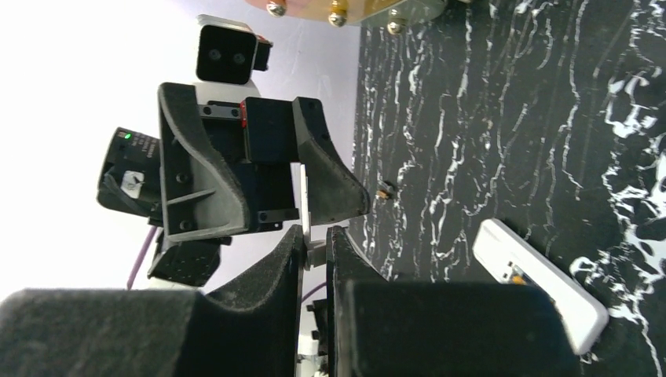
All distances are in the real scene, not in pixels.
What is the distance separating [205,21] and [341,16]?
8.26 inches

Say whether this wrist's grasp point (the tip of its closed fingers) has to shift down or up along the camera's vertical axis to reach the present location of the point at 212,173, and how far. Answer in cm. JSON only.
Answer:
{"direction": "up", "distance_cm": 2.7}

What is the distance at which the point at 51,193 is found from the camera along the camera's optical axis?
677 millimetres

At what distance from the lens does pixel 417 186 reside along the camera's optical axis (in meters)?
0.507

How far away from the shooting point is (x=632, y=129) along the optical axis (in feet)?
0.741

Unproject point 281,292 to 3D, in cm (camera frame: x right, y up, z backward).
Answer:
(-1.3, -2.4, -8.2)

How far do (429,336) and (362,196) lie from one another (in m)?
0.164

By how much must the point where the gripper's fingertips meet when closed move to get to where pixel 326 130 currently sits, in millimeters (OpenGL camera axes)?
(2, 63, -105)

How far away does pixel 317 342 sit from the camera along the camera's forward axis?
50.4 centimetres

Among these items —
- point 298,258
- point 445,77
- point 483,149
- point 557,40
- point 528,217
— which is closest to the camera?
point 298,258

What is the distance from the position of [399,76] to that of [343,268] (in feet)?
1.698

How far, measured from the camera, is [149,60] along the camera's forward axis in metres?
0.655

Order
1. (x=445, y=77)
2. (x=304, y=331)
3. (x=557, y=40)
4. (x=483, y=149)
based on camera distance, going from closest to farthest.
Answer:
(x=557, y=40)
(x=483, y=149)
(x=445, y=77)
(x=304, y=331)

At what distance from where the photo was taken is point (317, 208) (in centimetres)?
23.5

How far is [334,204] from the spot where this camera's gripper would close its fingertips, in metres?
0.068

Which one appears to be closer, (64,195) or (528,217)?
(528,217)

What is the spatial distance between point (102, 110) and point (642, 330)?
82.6 centimetres

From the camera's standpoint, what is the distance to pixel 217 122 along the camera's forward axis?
24.3cm

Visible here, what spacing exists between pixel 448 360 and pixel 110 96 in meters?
0.793

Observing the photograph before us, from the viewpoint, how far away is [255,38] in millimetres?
253

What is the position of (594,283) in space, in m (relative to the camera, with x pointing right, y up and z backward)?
(0.196, -0.068, -0.253)

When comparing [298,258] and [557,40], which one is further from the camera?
[557,40]

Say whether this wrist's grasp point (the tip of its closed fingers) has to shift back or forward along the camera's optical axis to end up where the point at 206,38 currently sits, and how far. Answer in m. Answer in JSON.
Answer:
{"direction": "forward", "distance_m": 0.091}

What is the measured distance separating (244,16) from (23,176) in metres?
0.533

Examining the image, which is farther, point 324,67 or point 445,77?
point 324,67

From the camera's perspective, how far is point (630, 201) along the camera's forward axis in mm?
228

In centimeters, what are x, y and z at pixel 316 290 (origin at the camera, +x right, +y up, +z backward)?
(-4.3, -25.4, -87.5)
